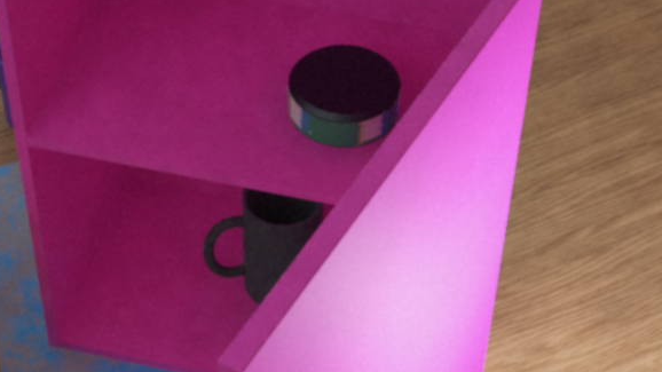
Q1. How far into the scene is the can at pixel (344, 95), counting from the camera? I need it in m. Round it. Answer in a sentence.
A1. In camera coordinates, the can at pixel (344, 95) has a depth of 1.2m.

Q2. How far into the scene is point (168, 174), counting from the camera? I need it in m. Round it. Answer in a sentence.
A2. In camera coordinates, point (168, 174) has a depth of 1.5m.

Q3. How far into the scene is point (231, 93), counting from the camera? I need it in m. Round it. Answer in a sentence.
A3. In camera coordinates, point (231, 93) has a depth of 1.2m.

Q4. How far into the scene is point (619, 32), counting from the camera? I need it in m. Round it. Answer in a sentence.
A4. In camera coordinates, point (619, 32) has a depth of 1.7m.

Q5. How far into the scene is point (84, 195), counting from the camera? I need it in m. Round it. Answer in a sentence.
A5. In camera coordinates, point (84, 195) has a depth of 1.4m.

